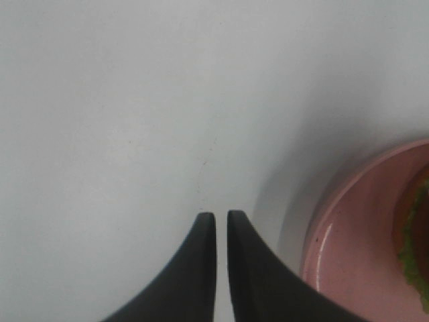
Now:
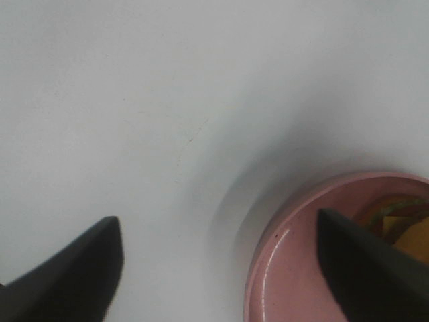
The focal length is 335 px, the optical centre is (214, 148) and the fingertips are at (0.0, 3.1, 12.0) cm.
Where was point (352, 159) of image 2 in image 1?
[380, 136]
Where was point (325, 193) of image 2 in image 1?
[356, 182]
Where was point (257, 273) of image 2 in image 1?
[307, 282]
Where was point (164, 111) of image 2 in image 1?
[172, 141]
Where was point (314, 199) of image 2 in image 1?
[346, 191]
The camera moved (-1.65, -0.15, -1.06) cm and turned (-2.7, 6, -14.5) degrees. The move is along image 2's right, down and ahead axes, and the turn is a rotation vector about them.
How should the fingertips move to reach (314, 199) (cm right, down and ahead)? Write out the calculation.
Match in image 1: (346, 191)
Lens distortion: small, but the point shifts too little to triangulate reliably
Estimated depth ≈ 26.2 cm
Right of the camera = (x - centre x) × depth / focal length = (314 - 214) × 26.2 / 335 = 7.8 cm
Down from the camera = (y - centre y) × depth / focal length = (199 - 148) × 26.2 / 335 = 4.0 cm
Offset = (right, down, depth) - fingertips = (7.8, 4.0, 26.2) - (0.0, 3.1, 12.0) = (7.8, 0.9, 14.2) cm
Between the fingers? no
